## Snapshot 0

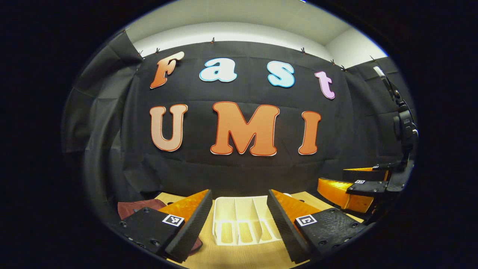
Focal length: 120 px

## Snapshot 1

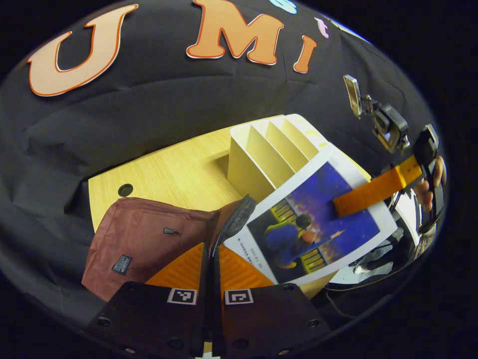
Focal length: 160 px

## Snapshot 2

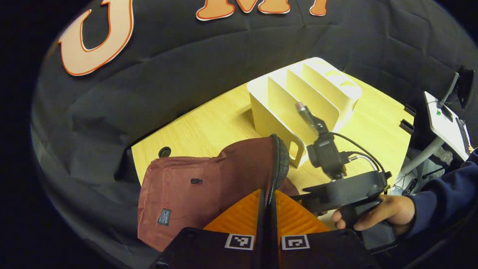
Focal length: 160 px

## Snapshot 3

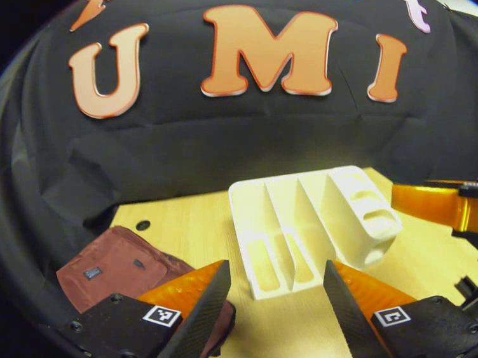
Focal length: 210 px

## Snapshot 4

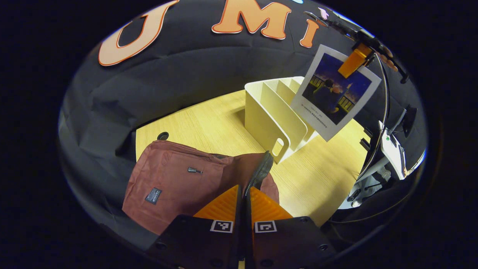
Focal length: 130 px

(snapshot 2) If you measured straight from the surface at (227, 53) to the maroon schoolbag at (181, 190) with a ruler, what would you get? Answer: 51.0 cm
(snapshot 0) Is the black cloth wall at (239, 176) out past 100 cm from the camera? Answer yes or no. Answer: No
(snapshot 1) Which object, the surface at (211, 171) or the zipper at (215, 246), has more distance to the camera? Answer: The surface at (211, 171)
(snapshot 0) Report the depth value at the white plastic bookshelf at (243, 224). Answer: 42.1 cm
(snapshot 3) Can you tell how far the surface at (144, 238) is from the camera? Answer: 58.7 cm
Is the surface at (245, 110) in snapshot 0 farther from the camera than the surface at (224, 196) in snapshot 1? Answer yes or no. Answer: Yes
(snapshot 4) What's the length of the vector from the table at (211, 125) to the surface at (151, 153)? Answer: 28.6 cm
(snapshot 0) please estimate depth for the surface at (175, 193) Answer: 70.2 cm
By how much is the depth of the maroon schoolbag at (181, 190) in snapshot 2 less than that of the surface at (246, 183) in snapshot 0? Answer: 37.1 cm
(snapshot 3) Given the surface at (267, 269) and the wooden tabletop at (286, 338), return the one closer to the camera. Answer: The wooden tabletop at (286, 338)
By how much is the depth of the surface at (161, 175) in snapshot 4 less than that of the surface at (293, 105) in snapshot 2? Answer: 16.8 cm
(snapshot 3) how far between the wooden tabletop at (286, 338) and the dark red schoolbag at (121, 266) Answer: 39.4 cm
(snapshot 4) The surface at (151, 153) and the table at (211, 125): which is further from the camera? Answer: The table at (211, 125)
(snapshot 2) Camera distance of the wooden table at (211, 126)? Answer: 58.9 cm
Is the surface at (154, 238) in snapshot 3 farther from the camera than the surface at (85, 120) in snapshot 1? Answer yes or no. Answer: Yes
